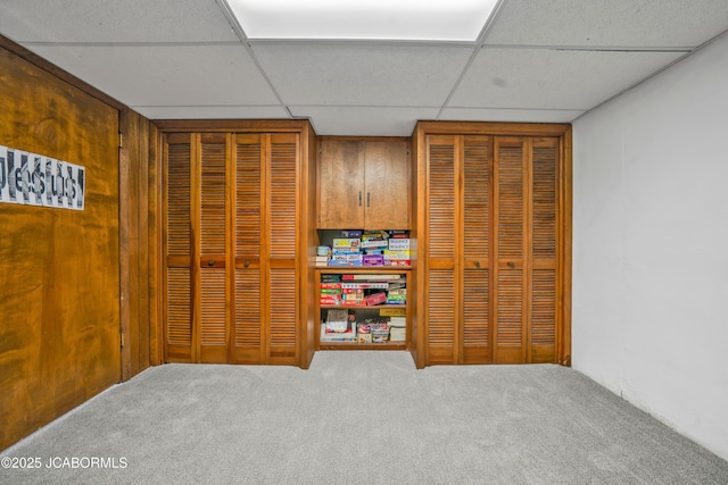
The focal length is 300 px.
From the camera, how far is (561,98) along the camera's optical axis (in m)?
2.32

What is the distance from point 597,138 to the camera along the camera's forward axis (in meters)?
2.52

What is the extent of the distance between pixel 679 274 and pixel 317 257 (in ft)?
9.25

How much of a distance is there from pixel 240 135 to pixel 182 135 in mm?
545

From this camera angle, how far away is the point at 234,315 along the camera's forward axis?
2.84 metres

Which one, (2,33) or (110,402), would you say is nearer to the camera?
(2,33)

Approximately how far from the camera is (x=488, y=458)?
1645mm

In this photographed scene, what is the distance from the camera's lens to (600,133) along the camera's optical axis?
8.18 feet

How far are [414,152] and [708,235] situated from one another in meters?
2.10

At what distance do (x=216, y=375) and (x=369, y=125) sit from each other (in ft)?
8.69

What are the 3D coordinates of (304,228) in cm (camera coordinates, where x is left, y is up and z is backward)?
(56, 13, -283)

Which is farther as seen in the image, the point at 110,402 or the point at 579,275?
the point at 579,275

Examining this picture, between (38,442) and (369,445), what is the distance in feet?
6.28

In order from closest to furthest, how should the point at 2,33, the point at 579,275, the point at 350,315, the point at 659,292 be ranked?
the point at 2,33
the point at 659,292
the point at 579,275
the point at 350,315

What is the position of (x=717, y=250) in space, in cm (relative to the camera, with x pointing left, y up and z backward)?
(-196, -4, -168)

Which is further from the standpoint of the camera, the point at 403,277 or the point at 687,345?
the point at 403,277

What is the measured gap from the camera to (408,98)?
232cm

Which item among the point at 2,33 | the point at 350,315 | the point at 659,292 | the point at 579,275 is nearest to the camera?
the point at 2,33

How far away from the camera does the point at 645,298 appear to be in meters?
2.11

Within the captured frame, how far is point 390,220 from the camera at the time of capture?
10.6 ft

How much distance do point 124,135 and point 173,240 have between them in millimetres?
956

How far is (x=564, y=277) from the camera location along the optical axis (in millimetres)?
2842

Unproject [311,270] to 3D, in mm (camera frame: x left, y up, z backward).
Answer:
(521, -280, -2986)
